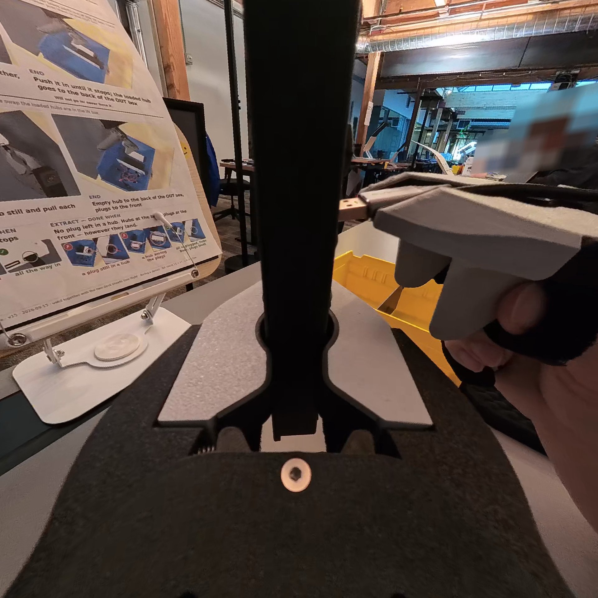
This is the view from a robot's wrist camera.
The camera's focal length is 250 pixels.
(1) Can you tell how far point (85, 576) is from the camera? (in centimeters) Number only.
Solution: 3.8
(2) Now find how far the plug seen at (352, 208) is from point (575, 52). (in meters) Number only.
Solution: 7.008
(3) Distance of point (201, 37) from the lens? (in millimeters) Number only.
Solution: 4087
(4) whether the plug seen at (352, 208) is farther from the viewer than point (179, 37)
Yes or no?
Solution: No
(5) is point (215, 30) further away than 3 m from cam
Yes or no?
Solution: Yes
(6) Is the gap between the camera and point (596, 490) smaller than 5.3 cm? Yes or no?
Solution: No
